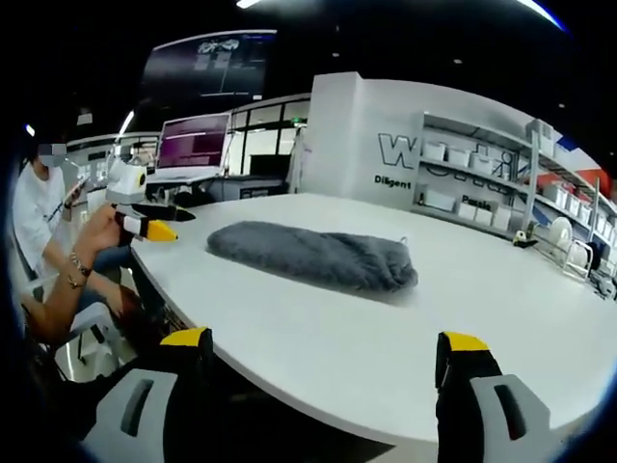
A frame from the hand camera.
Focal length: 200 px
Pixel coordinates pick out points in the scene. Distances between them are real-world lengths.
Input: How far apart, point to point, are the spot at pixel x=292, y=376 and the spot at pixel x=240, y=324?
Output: 8.2 cm
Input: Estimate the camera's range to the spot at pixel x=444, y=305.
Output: 25.4 cm
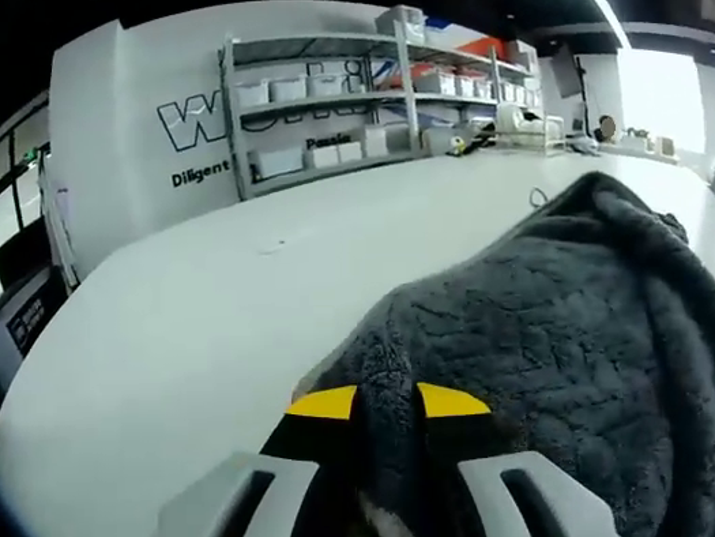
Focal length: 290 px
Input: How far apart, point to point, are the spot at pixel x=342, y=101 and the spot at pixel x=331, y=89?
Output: 19.5 cm
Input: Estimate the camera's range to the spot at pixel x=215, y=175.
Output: 222.2 cm
